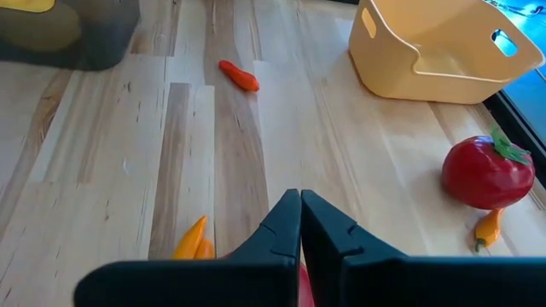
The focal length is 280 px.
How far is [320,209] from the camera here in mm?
85

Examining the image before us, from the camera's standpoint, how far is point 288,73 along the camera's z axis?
32.6cm

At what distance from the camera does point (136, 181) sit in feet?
0.701

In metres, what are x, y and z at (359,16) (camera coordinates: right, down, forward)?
(0.098, -0.167, 0.333)

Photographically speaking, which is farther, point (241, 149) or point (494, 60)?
point (494, 60)

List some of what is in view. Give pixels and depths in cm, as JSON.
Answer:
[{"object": "basket", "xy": [444, 47], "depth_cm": 41.5}, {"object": "red fruit", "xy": [487, 173], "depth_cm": 23.1}]

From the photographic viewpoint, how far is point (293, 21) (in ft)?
1.286

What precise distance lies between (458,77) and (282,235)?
328 millimetres

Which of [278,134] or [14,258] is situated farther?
[278,134]

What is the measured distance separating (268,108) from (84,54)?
0.578 ft

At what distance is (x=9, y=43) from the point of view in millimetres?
231

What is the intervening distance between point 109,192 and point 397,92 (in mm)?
307

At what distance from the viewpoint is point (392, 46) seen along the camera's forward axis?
0.915 feet

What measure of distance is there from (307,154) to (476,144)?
0.151 m

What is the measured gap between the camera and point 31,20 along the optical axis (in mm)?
215

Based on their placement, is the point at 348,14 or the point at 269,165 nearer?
the point at 269,165

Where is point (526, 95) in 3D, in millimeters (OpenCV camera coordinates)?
(344, -81, 380)

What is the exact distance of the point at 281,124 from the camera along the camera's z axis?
0.278m
